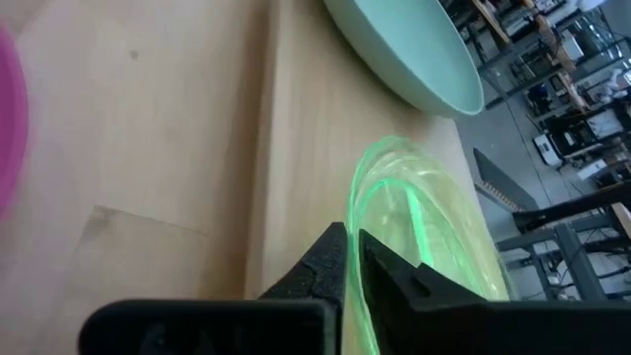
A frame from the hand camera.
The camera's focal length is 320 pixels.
What's the camera's distance to the neon green plate near (434,227)? (Unit: inches)
Answer: 6.8 in
Which is farther out, the spot at pixel (318,74) or the shelf board near (307,118)?
Answer: the spot at pixel (318,74)
Does the spot at pixel (515,235) appear closer to the camera than the spot at pixel (205,78) in this picture?
Answer: no
Please report the distance between the lens and the spot at pixel (421,43). (Unit: inches)
Answer: 11.1 in
What's the length of the vector from the shelf board near (307,118) to the neon green plate near (434,227)? (Unit: inches)
Answer: 3.5 in
Relative to the camera, is the spot at pixel (397,78) nearer than the spot at pixel (293,91)?
Answer: no
the depth at the spot at pixel (12,328)? (Unit: inches)
Answer: 3.7 in
What is the Euclidean distance between the spot at pixel (397,78) and the spot at pixel (205,78)? (Unit: inches)
Answer: 4.5 in
